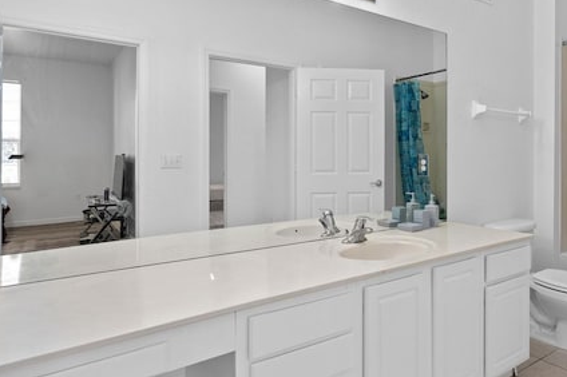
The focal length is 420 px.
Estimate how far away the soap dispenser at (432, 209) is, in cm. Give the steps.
Edge pixels: (429, 195), (439, 224)
Actual size ≈ 16.8 cm
Size in the image = √((439 - 429)² + (224 - 195)²) = 31 px
Distance = focal length · actual size / size in the image = 420 · 16.8 / 31 = 227.6 cm
